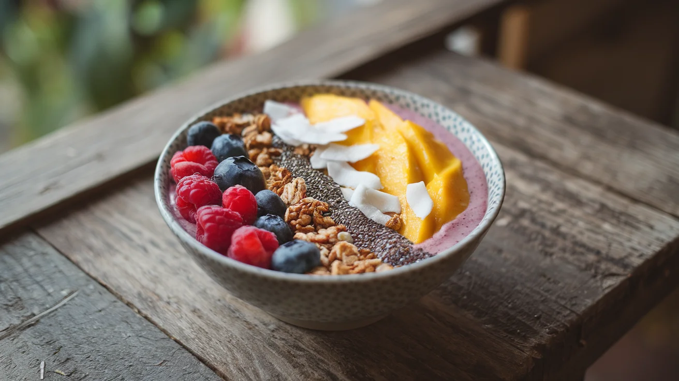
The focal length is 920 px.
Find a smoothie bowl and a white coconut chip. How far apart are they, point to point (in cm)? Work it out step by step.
Smoothie bowl: at (328, 198), depth: about 36.8 cm
White coconut chip: at (303, 132), depth: about 39.3 cm
Offset in the image plane: about 3.0 cm
Depth offset = 39.3 - 36.8 = 2.5 cm
Total distance = sqrt(offset in the image plane^2 + depth offset^2) = sqrt(3.0^2 + 2.5^2) = 3.9 cm
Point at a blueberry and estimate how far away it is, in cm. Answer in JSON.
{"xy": [239, 174], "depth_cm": 35.3}
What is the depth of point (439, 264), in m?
0.320
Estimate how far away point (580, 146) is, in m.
0.476
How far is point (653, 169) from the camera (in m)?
0.456
